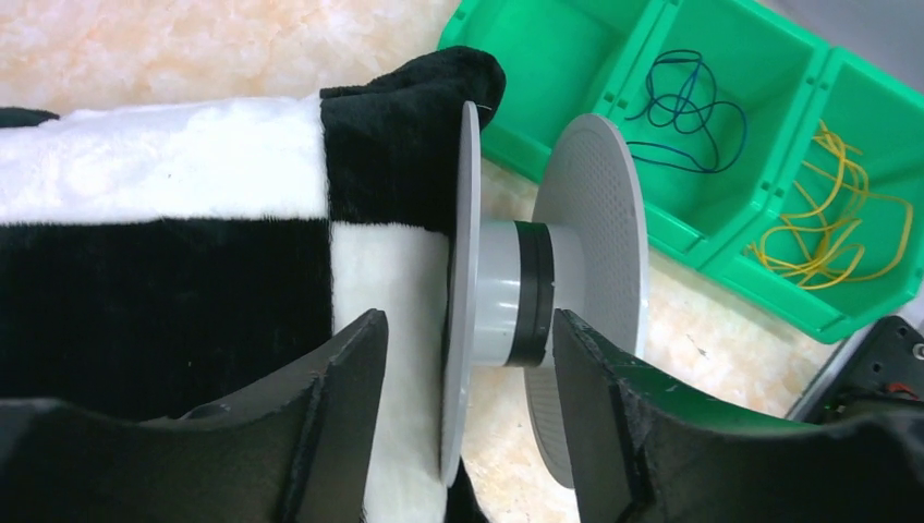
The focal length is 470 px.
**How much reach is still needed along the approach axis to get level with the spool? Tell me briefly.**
Looks like 69 millimetres.

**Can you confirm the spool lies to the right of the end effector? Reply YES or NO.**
YES.

